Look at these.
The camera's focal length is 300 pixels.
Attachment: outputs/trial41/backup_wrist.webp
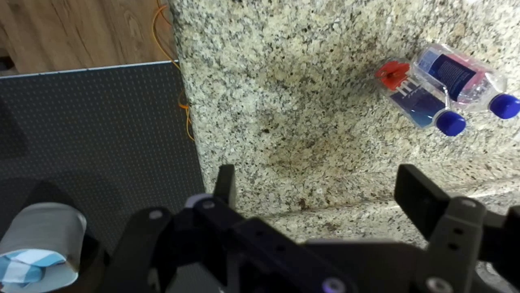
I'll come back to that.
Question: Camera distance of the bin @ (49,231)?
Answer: 5.0 feet

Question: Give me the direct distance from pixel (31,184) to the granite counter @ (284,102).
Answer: 5.4 feet

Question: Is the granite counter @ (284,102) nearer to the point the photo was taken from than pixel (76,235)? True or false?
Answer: true

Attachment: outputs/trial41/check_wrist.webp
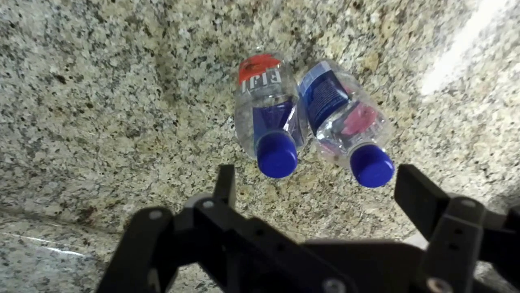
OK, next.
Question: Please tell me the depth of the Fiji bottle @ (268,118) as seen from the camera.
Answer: 0.8 feet

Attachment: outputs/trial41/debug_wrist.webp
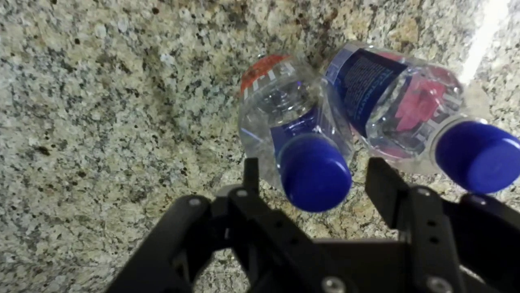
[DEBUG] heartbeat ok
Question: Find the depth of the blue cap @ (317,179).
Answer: 0.4 feet

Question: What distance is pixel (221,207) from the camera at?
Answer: 0.4 feet

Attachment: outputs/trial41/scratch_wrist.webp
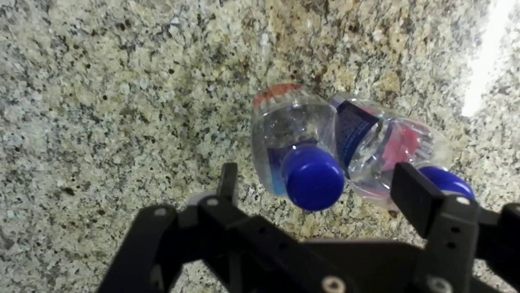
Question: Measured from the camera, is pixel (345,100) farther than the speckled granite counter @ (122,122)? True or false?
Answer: false

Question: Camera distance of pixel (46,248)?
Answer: 1.2 feet

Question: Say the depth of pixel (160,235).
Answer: 0.3 feet

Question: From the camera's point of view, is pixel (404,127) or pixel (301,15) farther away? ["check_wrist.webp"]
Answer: pixel (404,127)

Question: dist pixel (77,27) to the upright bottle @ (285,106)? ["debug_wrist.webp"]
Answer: 0.7 feet

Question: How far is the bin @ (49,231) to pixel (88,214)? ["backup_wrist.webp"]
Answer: 0.8 feet

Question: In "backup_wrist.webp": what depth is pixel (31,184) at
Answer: 5.1 feet

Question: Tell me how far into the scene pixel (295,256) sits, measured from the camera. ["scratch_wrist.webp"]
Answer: 0.3 feet

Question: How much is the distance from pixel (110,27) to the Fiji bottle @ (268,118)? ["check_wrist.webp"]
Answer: 0.7 feet

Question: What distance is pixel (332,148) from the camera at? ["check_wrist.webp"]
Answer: 0.9 feet

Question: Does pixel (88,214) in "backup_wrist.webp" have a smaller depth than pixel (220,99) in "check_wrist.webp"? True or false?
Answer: false

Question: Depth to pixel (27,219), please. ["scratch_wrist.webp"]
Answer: 1.1 feet

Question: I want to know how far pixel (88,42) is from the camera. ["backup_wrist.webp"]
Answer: 4.0 feet

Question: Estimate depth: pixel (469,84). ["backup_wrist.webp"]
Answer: 1.4 feet

